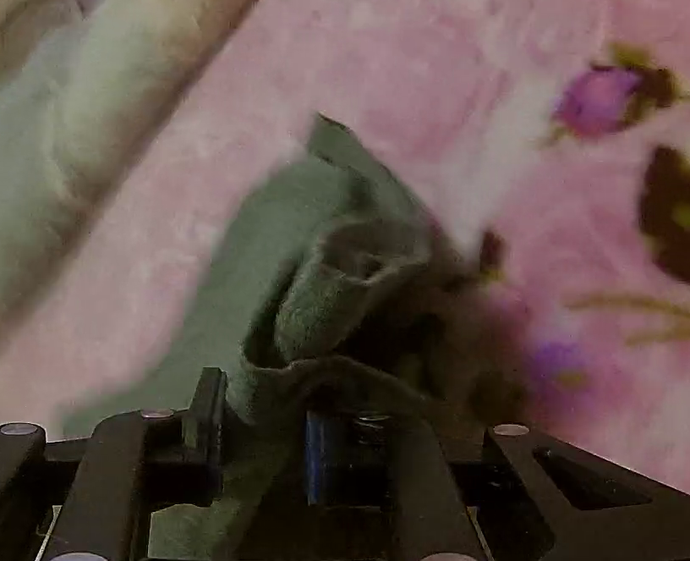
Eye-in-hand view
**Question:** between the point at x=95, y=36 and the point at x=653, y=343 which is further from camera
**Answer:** The point at x=95, y=36.

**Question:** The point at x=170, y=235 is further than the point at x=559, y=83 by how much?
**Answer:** 248 millimetres.

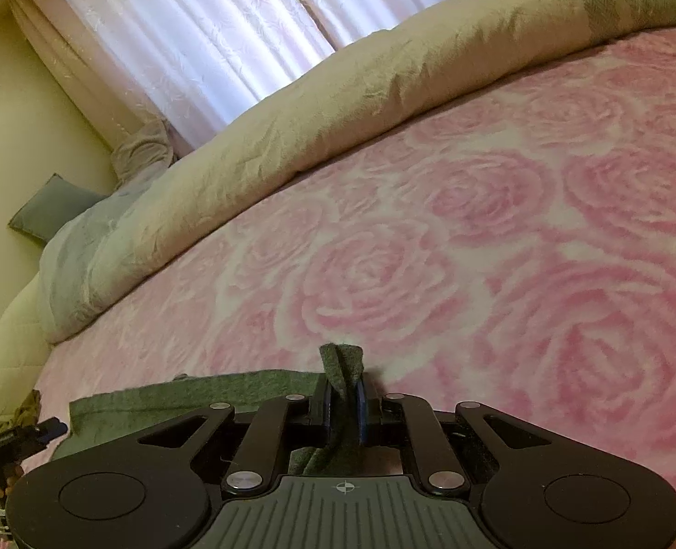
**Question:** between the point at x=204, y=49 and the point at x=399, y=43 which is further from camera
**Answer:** The point at x=204, y=49.

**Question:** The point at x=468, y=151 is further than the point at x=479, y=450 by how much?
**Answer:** 194 millimetres.

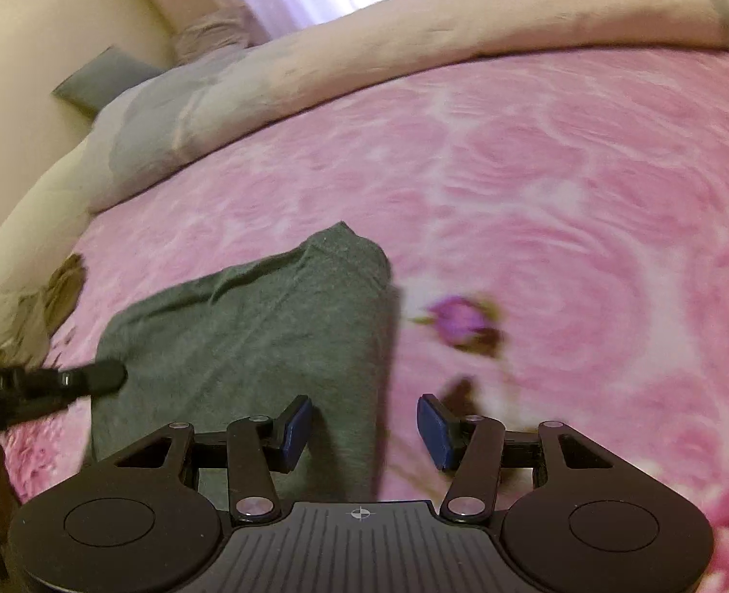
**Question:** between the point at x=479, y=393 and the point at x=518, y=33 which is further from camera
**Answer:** The point at x=518, y=33.

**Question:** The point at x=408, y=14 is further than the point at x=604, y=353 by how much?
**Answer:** 299 millimetres.

